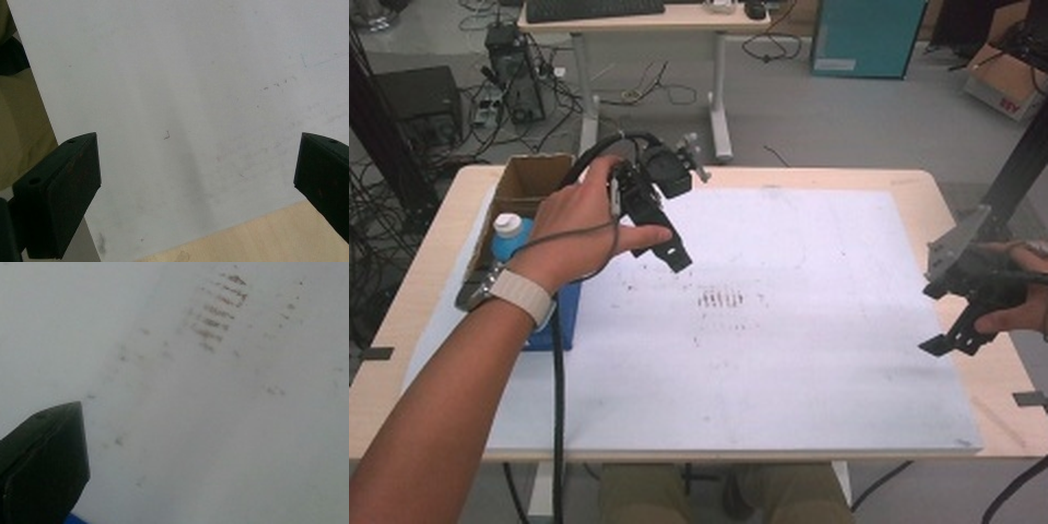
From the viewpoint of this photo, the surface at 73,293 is 13.6 inches away.
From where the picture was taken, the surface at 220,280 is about 12.5 inches away.
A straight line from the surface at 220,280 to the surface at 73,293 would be 5.6 inches long.
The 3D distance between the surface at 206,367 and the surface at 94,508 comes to 6.5 inches.
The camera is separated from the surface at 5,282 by 14.2 inches.
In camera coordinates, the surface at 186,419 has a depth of 12.5 inches.
